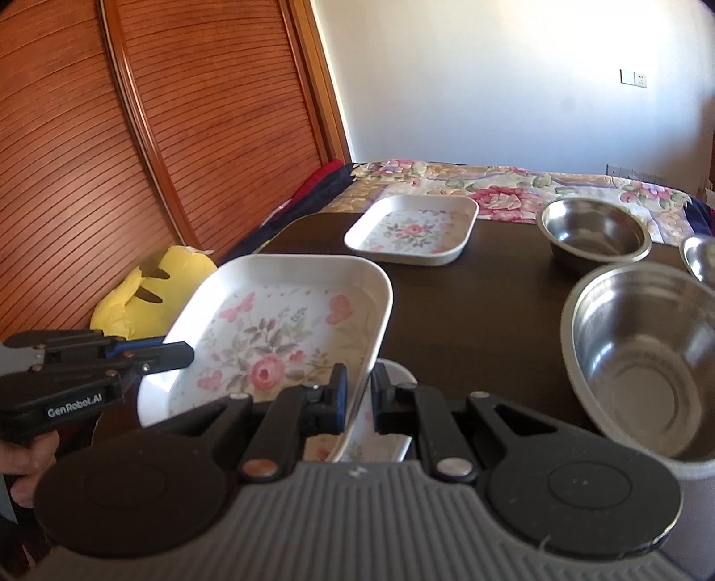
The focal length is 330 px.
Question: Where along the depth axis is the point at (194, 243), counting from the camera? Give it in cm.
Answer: Depth: 83.3 cm.

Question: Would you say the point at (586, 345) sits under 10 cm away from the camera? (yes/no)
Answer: No

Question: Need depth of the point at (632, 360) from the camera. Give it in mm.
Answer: I'd estimate 188 mm.

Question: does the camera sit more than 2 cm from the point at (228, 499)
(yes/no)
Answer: Yes

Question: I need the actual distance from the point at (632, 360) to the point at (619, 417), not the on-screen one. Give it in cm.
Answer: It comes to 5.5 cm.

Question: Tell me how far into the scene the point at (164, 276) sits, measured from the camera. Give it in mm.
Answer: Around 650 mm.

